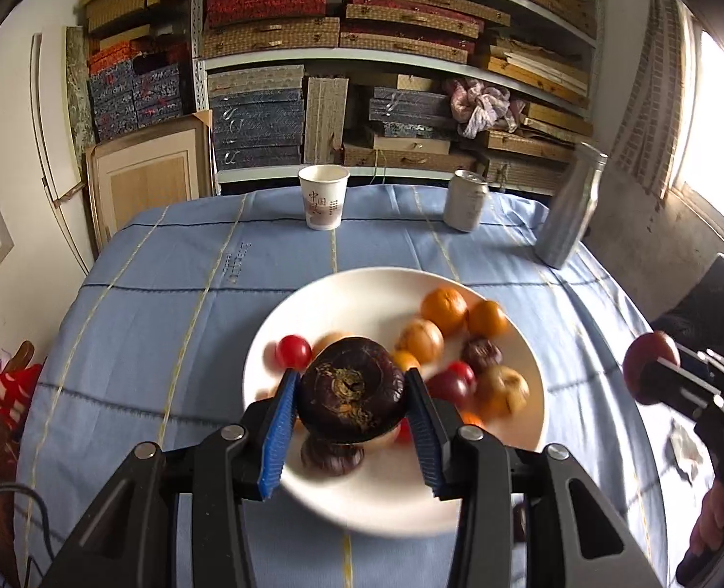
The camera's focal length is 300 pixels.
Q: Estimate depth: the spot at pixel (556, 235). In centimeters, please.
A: about 39.7 cm
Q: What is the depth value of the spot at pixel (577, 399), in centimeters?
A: about 24.7 cm
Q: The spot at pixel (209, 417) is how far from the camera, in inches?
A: about 8.4 in
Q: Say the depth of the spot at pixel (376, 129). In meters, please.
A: about 1.131 m
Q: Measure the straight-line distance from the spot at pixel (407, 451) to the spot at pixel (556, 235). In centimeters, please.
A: about 39.8 cm
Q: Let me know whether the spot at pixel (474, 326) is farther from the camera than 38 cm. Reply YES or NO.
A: NO
